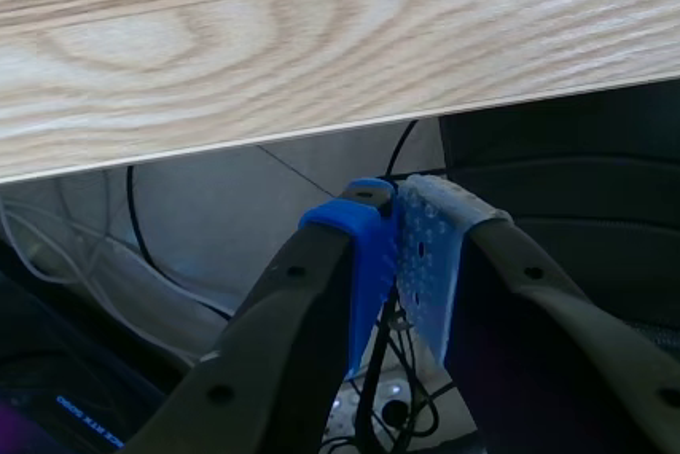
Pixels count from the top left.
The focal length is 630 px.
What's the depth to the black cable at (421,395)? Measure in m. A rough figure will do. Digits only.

0.86

